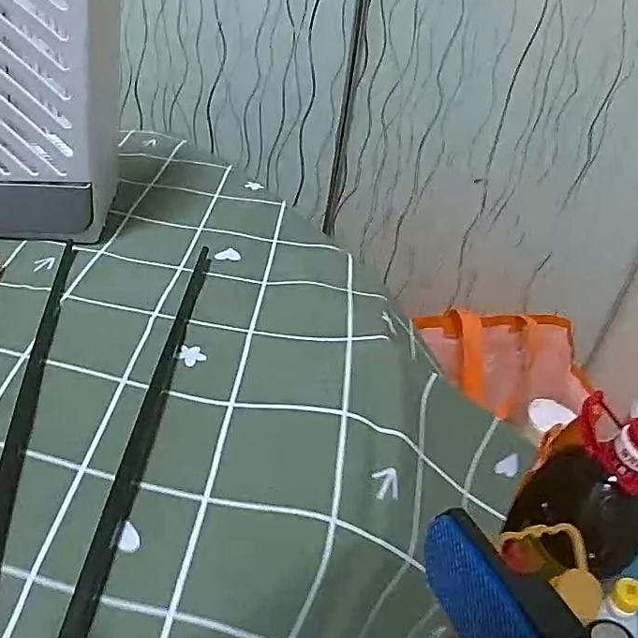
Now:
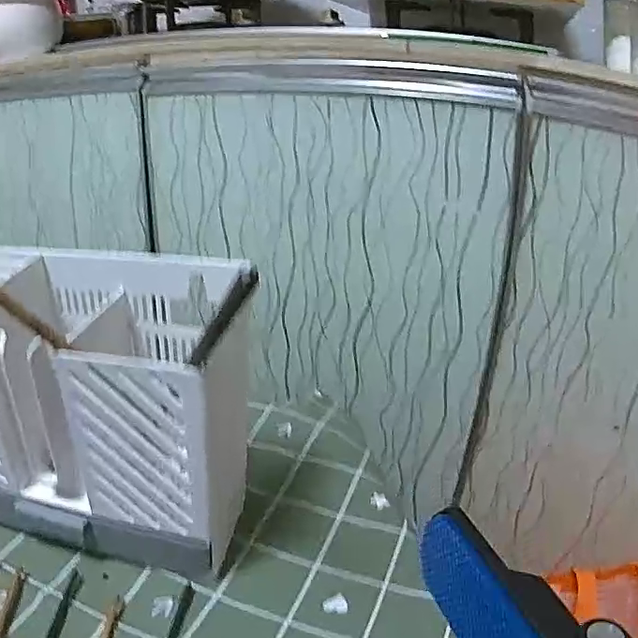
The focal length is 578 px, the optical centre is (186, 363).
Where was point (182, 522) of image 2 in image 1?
[61, 160]
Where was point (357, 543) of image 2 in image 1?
[239, 213]
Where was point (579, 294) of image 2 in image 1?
[430, 50]
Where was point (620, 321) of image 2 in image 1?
[472, 77]
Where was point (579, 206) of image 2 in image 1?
out of view
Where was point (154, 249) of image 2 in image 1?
hidden
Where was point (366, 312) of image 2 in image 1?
[219, 76]
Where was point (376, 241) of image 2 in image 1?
[227, 7]
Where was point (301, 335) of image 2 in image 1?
[153, 105]
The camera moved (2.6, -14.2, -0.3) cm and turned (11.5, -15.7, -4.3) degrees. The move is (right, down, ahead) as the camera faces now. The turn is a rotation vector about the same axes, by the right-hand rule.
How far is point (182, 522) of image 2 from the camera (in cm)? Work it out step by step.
Same point in image 1: (61, 160)
Lens distortion: too large to triangulate
Depth by eye ≈ 32.7 cm
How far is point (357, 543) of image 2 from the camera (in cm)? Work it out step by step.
Same point in image 1: (239, 213)
Lens distortion: too large to triangulate
Depth by eye ≈ 36.9 cm
